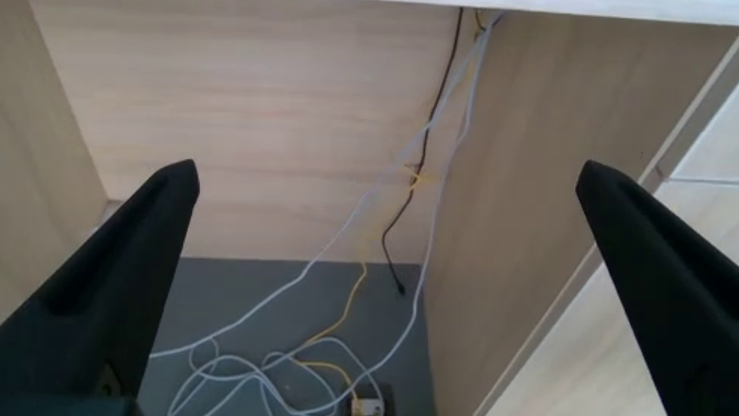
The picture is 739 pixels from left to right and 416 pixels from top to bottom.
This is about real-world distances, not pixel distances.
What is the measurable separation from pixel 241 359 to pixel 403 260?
0.444 meters

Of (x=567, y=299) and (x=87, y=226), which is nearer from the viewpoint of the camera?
(x=567, y=299)

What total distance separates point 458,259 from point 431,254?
0.209 metres

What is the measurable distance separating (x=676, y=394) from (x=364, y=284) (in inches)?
45.50

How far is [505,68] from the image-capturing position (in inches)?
29.42

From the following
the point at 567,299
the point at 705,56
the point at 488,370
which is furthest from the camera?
the point at 488,370

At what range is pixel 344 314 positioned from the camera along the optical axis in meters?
1.190

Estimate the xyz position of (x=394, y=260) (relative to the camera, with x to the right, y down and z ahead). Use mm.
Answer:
(66, 135, 1270)

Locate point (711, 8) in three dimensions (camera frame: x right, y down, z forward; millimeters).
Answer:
(191, -112, 287)

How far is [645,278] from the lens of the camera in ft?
0.350

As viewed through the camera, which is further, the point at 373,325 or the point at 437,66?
the point at 373,325

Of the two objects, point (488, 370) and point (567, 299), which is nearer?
point (567, 299)

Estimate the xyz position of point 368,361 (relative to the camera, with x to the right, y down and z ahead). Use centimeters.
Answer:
(0.2, 34.0, 112.8)

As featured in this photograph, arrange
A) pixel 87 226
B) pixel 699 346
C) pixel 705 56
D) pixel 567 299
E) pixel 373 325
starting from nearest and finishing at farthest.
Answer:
pixel 699 346
pixel 705 56
pixel 567 299
pixel 87 226
pixel 373 325

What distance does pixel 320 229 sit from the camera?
118.6cm

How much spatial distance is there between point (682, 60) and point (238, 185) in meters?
0.862

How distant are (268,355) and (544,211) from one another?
0.732 metres

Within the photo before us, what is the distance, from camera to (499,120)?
0.765 meters

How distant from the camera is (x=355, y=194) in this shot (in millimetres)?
1106

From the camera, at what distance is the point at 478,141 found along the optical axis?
86.0 centimetres

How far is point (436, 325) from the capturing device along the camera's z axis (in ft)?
3.602

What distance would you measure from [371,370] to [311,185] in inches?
16.54

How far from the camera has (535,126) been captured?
2.112ft
